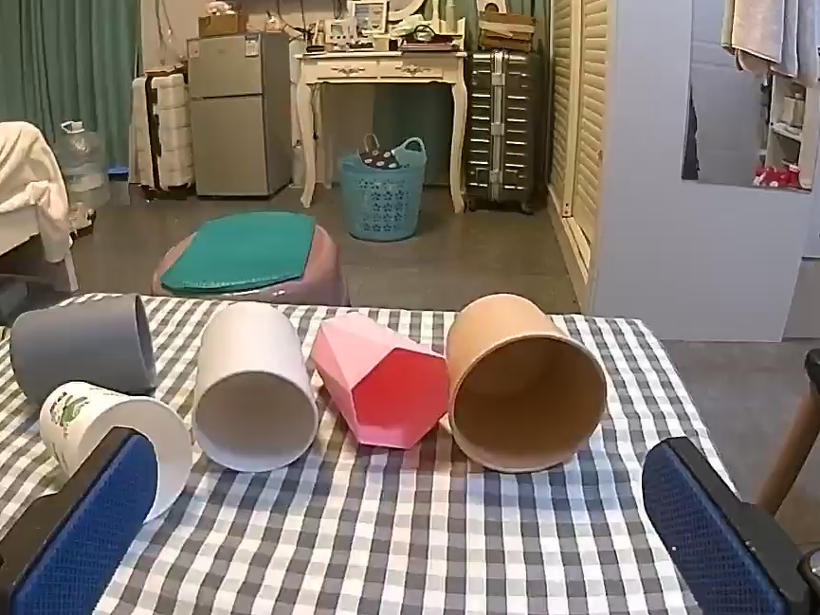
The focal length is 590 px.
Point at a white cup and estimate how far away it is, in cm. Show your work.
Position in the image: (252, 401)
Edges: (196, 381), (313, 393)
Size in pixels = √((313 - 196)² + (393 - 381)²) = 118 px
True size ≈ 6.4 cm
Distance from the camera = focal length × true size / size in pixels = 590 × 6.4 / 118 = 32.0 cm
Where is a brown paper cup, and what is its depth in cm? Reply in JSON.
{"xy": [526, 388], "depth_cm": 36.7}
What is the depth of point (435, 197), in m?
2.738
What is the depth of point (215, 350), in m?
0.327
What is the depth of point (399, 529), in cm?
27.5
